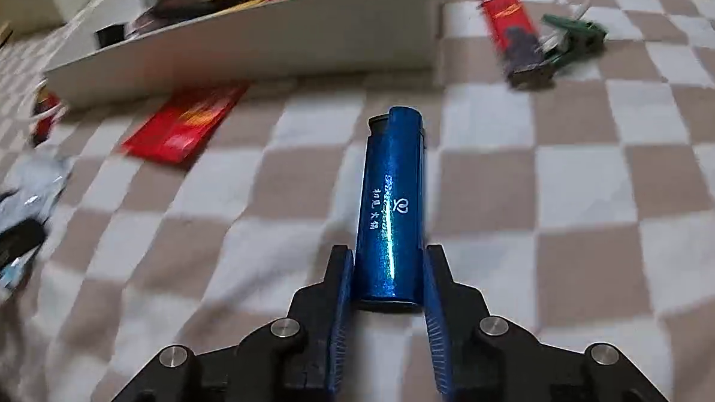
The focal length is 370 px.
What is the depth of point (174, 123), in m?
0.179
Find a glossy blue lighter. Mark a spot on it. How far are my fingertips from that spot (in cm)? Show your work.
Where the fingertips would meet: at (390, 265), depth ≈ 12.9 cm
Glossy blue lighter: at (388, 260), depth ≈ 11.0 cm
Ahead = object depth - fingertip depth = 11.0 - 12.9 = -1.9 cm
Right of the fingertips ≈ -0.1 cm
Down from the fingertips ≈ -0.7 cm
Distance = sqrt(ahead^2 + right^2 + down^2) = sqrt((-1.9)^2 + (-0.1)^2 + (-0.7)^2) = 2.0 cm
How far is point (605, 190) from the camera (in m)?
0.121
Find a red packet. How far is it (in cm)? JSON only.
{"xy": [189, 117], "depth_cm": 18.0}
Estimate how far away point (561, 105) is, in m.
0.150
